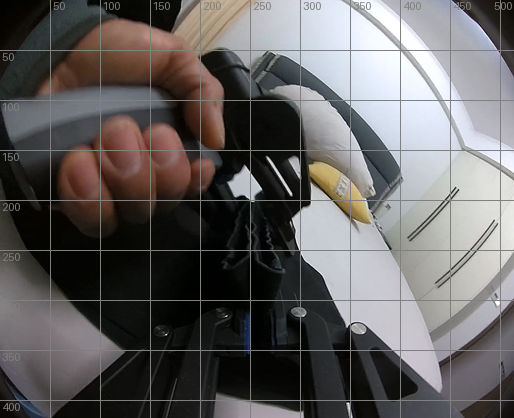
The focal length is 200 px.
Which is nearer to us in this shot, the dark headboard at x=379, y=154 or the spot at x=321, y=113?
The spot at x=321, y=113

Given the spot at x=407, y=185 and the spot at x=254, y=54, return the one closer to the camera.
The spot at x=254, y=54

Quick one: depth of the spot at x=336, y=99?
Approximately 167 centimeters

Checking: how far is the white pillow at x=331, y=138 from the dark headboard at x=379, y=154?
Approximately 108 centimeters

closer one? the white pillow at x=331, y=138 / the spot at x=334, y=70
The white pillow at x=331, y=138

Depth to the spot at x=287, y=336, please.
Approximately 7 centimeters

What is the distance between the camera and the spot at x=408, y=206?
Approximately 230 centimeters

